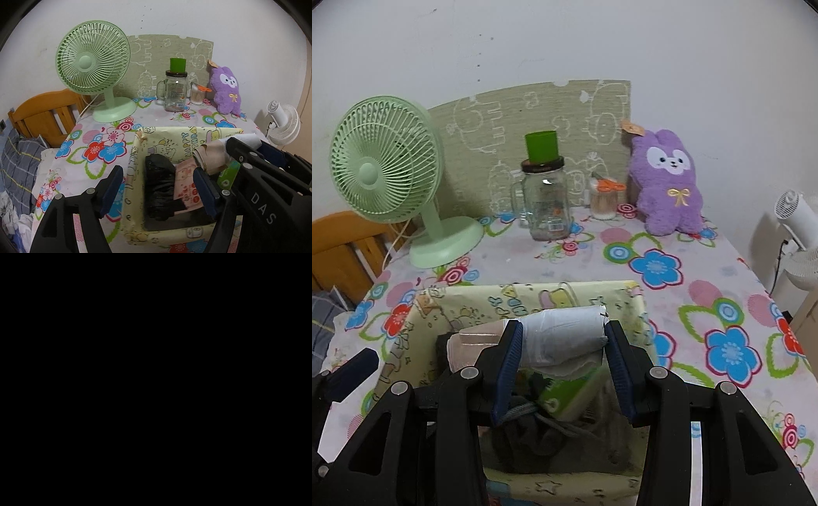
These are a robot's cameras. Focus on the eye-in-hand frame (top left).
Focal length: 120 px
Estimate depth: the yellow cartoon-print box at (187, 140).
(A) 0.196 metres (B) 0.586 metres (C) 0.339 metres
A

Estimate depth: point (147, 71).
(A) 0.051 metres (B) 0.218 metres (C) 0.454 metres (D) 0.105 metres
C

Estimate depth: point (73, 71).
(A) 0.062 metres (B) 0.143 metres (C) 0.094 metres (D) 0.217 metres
D

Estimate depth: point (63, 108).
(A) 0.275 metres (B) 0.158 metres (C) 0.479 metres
C

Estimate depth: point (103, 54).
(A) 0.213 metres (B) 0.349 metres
A

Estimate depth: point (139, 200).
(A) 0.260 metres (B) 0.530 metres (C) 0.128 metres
C

